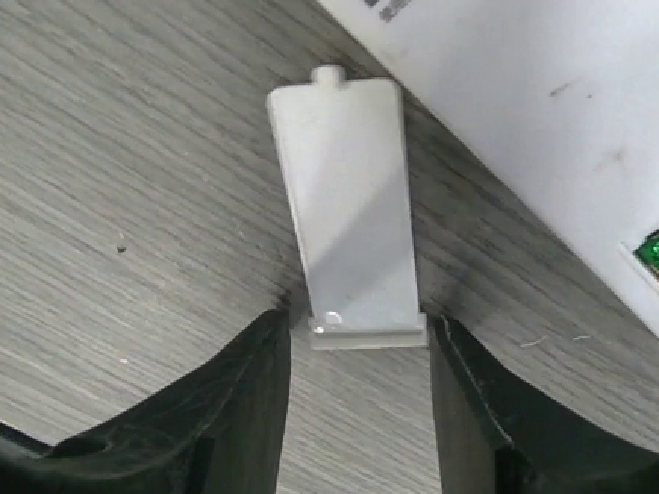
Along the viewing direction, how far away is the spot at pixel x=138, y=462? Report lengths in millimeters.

~66 millimeters.

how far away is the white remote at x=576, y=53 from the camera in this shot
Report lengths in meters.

~0.089 meters.

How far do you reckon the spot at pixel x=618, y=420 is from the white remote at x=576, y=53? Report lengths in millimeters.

~105 millimeters.

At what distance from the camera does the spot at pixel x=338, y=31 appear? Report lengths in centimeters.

~11.3 centimeters.

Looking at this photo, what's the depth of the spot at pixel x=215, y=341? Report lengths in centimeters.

~16.0 centimeters.

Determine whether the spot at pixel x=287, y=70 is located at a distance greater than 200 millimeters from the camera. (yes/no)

No.

